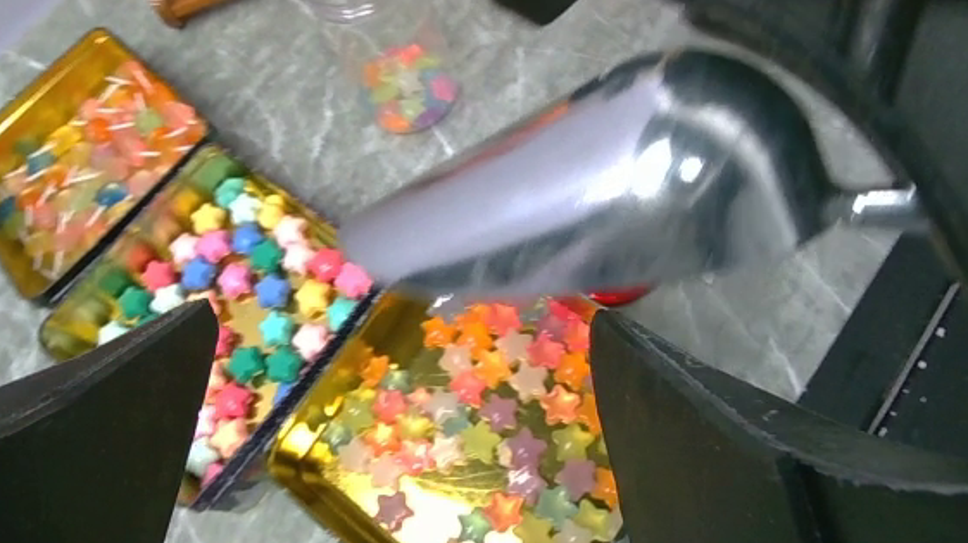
Input: Which way is the shallow gold metal tin at (339, 497) from the gripper, left or right? Reply in plain English.
Output: Going by the photo, left.
Input: How far ahead of the fingertips is the shiny curved metal scoop, measured along the gripper's pointing direction? Reply in plain English.
Output: Approx. 11 mm.
Input: how far in front of the tool tip is the shallow gold metal tin at (339, 497), along the approach
Reply in plain English.
Output: 48 mm in the pointing direction.
Input: Need the left-right offset of the shiny curved metal scoop wrt the fingertips. Reply in plain English.
Output: Estimate: 53 mm to the right.
